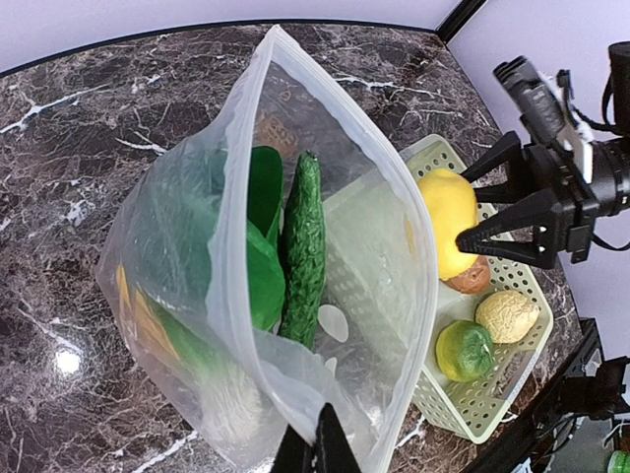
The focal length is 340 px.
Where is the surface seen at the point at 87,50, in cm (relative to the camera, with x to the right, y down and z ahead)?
(-30.0, -25.5, 34.4)

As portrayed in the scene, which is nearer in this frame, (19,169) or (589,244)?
(589,244)

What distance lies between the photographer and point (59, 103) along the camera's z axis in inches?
12.37

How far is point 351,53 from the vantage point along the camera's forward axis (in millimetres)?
490

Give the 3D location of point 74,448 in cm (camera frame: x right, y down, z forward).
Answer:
(-22.1, 20.1, 22.4)

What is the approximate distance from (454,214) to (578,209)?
0.298 ft

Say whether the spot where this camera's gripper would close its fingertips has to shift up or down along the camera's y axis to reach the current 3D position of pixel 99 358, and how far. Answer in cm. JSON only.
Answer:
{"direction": "down", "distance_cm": 5.9}

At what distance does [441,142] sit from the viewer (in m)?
0.37

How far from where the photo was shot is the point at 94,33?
354 mm

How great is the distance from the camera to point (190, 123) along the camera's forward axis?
36.3cm

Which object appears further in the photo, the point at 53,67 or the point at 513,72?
the point at 53,67

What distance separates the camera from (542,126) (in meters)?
0.16

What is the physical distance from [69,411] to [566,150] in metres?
0.47

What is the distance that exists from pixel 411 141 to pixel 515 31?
15.63 inches

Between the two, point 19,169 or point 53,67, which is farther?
point 53,67

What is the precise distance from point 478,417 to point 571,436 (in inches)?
13.00

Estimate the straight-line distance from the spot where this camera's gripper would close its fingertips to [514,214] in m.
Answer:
0.18

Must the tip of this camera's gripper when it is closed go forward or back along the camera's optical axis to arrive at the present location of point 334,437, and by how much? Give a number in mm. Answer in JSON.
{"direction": "back", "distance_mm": 21}

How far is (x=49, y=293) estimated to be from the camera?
0.859 feet

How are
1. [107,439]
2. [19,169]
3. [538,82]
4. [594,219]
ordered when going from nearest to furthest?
[538,82] < [594,219] < [107,439] < [19,169]

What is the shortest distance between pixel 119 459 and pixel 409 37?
784 millimetres

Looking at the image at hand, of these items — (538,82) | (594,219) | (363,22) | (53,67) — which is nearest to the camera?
(538,82)

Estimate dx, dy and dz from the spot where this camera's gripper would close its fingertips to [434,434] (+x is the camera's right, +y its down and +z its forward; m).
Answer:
(0.153, 0.184, 0.250)

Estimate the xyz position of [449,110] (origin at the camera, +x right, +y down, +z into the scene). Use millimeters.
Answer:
(250, -222, 527)

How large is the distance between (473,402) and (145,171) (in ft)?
1.45

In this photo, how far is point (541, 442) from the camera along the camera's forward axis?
0.39m

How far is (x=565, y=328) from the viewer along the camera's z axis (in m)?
0.48
